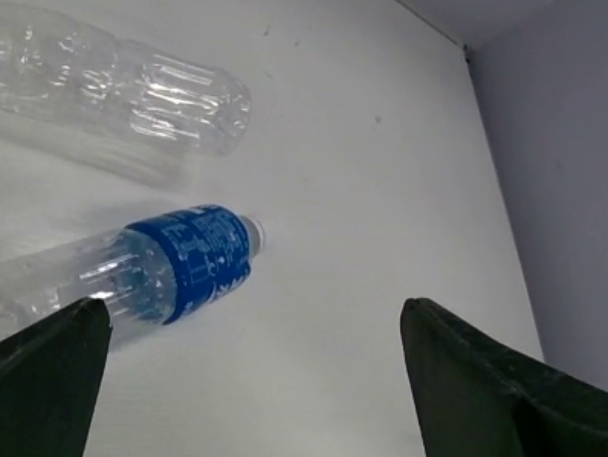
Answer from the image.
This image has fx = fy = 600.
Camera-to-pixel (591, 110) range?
Approximately 87.8 cm.

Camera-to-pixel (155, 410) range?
Approximately 36.0 cm.

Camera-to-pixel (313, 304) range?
Approximately 50.1 cm.

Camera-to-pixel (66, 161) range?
Approximately 37.5 cm.

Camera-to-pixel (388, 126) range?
Approximately 70.7 cm.

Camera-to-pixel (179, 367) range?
Approximately 38.4 cm.

